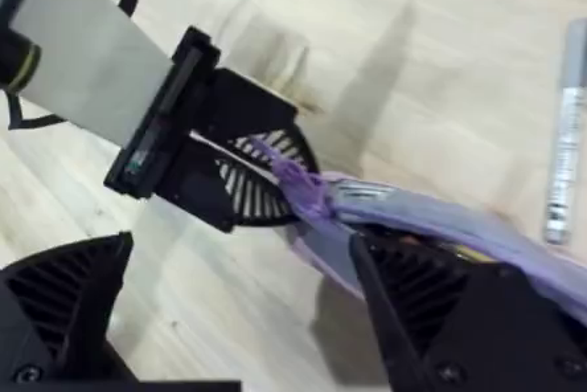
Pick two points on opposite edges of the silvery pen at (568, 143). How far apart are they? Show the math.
Physical size ≈ 14.4 cm
Edges: (554, 244), (586, 18)
Size in the image = √((586 - 554)² + (244 - 18)²) = 228 px
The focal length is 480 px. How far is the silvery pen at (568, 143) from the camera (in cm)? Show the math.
Distance from the camera = focal length × physical size / size in the image = 480 × 14.4 / 228 = 30.3 cm
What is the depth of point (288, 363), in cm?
38.0
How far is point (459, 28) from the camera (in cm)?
35.0
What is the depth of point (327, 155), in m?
0.389
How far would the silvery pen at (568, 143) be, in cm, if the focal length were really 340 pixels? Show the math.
Distance from the camera = focal length × physical size / size in the image = 340 × 14.4 / 228 = 21.5 cm
